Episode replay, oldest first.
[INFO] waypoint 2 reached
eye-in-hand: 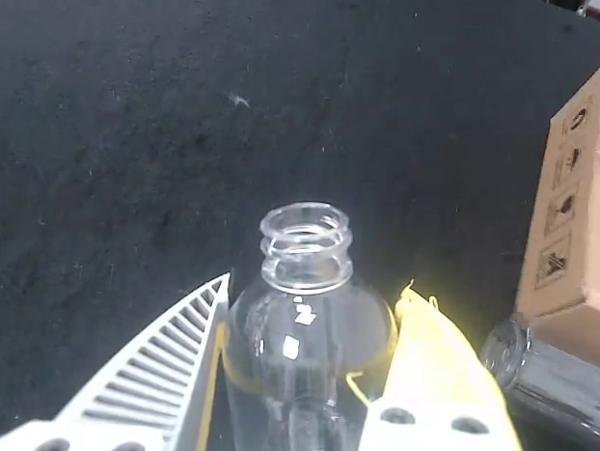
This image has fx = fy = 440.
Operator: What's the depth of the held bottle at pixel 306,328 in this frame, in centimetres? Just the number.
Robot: 10.9
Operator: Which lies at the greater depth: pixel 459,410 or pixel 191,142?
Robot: pixel 191,142
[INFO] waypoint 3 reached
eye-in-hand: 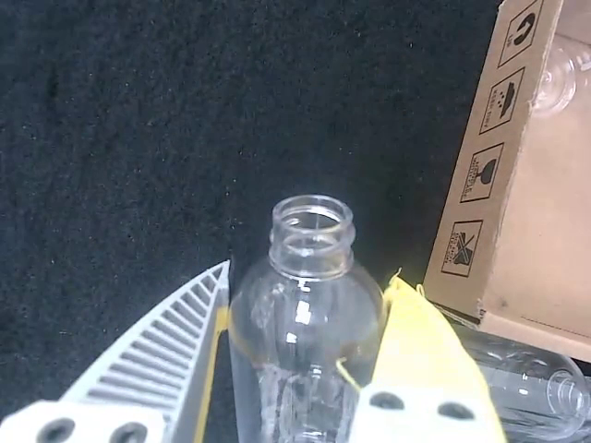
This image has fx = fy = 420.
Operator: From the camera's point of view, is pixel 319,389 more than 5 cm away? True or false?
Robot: True
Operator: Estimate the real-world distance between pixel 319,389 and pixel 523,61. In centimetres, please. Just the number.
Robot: 14.3
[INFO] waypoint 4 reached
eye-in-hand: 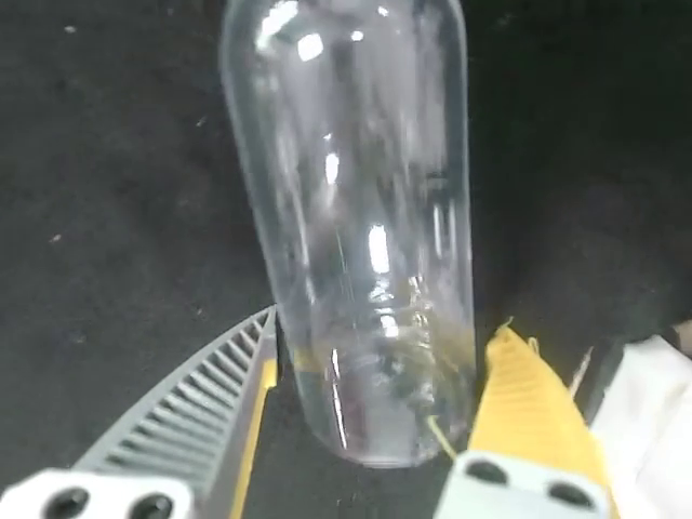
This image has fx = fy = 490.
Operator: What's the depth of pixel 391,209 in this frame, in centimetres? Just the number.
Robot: 10.2
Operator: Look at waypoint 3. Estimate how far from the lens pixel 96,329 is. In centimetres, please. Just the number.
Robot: 18.1
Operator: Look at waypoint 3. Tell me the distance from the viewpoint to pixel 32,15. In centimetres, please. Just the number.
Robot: 18.6
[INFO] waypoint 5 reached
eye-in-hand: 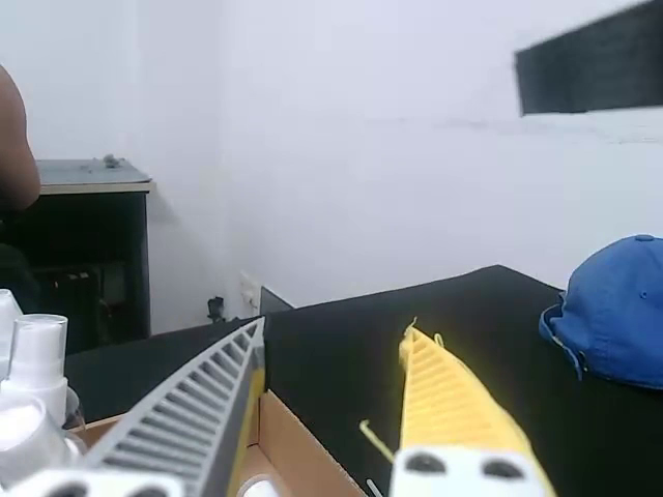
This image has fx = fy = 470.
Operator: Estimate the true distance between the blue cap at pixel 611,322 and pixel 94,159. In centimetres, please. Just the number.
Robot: 180.1
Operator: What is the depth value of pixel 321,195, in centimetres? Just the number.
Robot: 129.5
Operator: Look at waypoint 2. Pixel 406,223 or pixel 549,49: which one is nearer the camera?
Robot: pixel 406,223
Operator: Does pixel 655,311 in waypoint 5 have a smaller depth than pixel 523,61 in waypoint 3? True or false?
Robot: False
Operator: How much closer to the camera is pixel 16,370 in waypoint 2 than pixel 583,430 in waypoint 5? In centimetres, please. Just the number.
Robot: 21.9
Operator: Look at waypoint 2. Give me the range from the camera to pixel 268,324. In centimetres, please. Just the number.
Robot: 11.2
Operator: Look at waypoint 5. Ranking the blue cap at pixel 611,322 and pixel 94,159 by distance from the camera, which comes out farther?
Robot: pixel 94,159
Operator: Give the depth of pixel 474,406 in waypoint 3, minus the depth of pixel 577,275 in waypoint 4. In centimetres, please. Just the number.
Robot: -5.6
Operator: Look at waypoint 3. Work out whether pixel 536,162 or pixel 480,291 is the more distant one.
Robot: pixel 536,162
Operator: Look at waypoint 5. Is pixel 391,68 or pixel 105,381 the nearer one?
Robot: pixel 105,381
